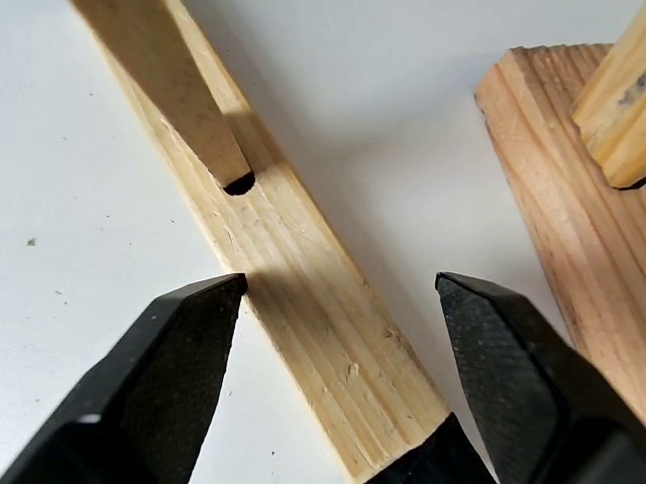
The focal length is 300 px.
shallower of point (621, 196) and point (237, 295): Point (237, 295)
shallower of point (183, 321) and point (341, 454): Point (183, 321)
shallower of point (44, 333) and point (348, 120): Point (44, 333)
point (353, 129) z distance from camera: 14.0 centimeters
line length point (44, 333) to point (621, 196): 22.1 centimeters
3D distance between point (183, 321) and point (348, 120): 11.6 centimeters
